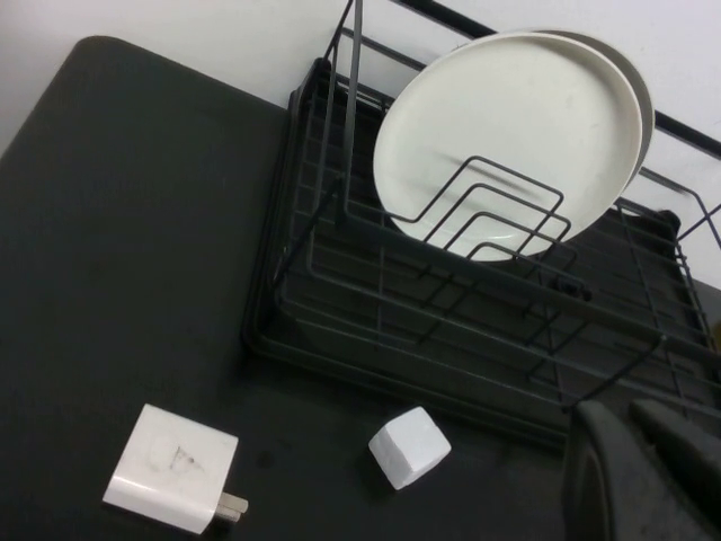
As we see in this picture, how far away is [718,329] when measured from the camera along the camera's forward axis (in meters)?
0.719

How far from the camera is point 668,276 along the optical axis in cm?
72.2

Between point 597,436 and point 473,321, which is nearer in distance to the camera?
point 597,436

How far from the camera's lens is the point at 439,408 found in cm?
48.5

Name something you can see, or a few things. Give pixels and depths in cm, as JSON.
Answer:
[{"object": "rack", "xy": [338, 214], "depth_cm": 37.4}]

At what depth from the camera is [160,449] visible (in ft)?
1.167

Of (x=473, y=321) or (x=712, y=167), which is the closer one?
(x=473, y=321)

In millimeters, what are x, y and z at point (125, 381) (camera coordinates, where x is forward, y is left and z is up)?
(407, 138, -60)

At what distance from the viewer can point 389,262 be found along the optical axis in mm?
555

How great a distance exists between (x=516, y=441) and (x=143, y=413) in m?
0.272

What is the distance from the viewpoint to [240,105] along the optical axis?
2.115ft

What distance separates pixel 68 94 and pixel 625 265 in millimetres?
548

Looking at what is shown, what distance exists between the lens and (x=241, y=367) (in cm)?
44.7

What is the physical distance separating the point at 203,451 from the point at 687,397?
0.442 m

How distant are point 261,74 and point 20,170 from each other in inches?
11.39

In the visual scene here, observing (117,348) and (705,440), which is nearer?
(705,440)

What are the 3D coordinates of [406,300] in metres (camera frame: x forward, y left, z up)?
(0.534, -0.039, -0.016)

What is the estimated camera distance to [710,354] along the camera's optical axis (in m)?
0.442
